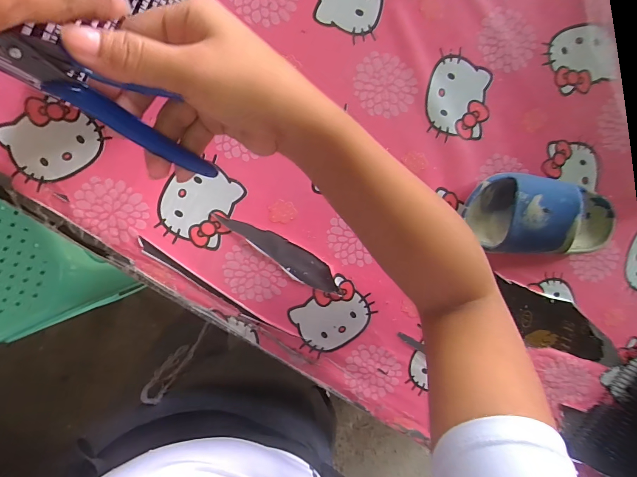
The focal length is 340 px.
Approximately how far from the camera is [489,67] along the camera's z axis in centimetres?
36.3

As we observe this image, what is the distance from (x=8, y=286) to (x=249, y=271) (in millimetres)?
498

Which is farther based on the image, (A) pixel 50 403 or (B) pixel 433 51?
(A) pixel 50 403

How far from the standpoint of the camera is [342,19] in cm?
33.6

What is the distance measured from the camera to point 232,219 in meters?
0.341

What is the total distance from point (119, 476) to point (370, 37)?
45.8 cm

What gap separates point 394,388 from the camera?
0.380 meters

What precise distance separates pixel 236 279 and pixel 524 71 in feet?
1.261

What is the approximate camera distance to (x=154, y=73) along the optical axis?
161 millimetres

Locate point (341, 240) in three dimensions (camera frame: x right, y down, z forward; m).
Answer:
(0.025, 0.002, 0.359)

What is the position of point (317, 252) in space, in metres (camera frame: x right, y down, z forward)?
(-0.002, 0.015, 0.358)

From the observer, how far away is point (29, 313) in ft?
1.930

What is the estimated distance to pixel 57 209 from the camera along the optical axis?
316mm

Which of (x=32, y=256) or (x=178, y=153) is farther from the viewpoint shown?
(x=32, y=256)

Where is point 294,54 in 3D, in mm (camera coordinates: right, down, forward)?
(-24, -184, 335)

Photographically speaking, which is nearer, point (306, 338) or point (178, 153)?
point (178, 153)

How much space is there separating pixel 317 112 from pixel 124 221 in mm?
242

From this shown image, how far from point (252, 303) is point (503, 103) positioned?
34.9 cm

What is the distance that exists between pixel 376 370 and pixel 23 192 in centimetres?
39.4

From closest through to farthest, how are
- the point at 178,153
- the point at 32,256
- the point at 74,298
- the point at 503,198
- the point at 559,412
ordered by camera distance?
the point at 178,153 → the point at 503,198 → the point at 559,412 → the point at 32,256 → the point at 74,298

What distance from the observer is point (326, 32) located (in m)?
0.336

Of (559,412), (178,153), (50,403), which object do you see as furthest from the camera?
(50,403)

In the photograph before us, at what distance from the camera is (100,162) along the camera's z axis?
0.319 m
